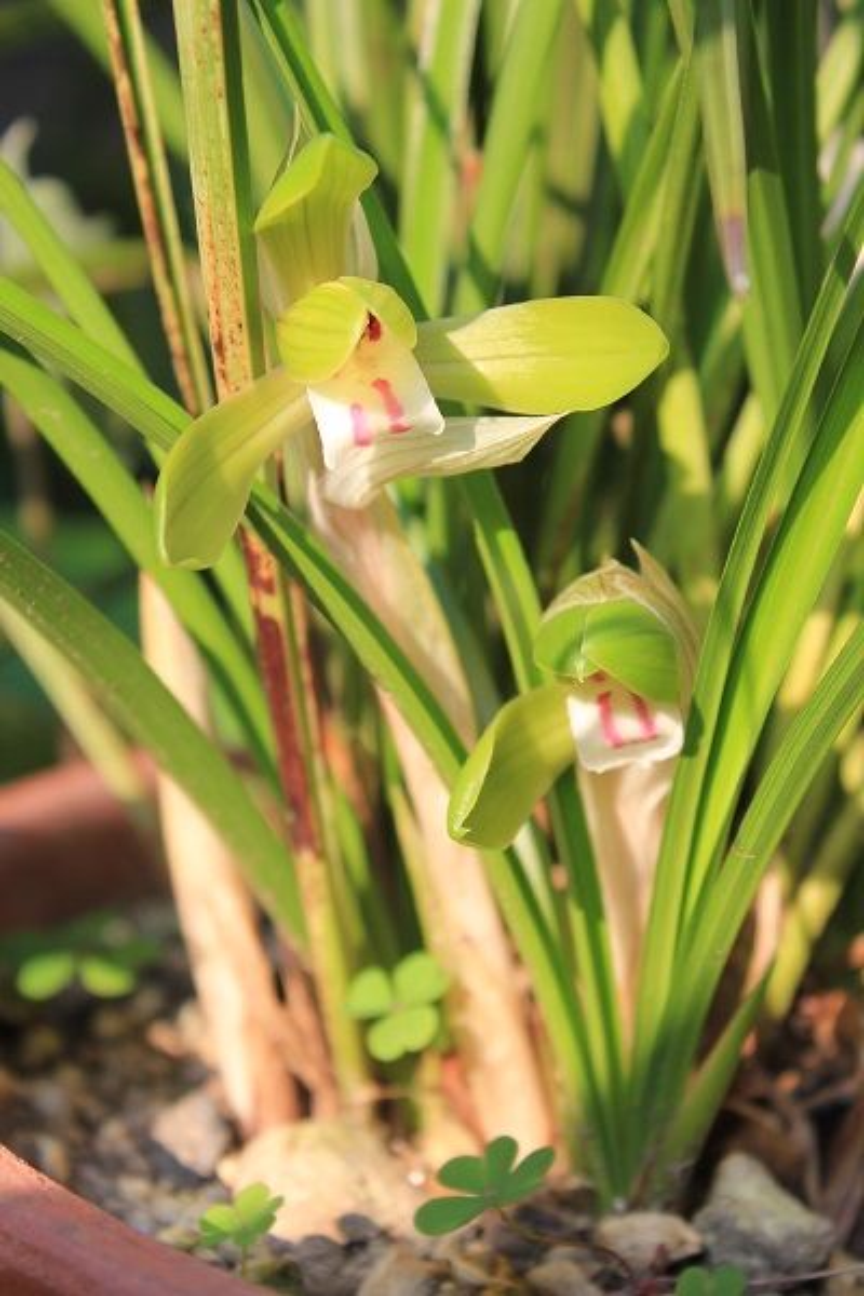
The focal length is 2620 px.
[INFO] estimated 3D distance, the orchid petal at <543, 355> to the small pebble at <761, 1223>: 11.1 cm.
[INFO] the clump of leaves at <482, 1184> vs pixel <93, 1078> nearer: The clump of leaves at <482, 1184>.
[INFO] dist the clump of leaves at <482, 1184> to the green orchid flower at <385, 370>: 9.5 cm.
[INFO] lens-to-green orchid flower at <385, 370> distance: 26.3 cm.
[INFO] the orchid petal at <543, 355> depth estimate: 26.8 cm.
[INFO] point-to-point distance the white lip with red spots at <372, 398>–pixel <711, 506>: 6.6 cm.
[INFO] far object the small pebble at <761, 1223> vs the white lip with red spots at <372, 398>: The small pebble.
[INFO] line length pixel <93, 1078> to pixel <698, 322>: 15.2 cm.
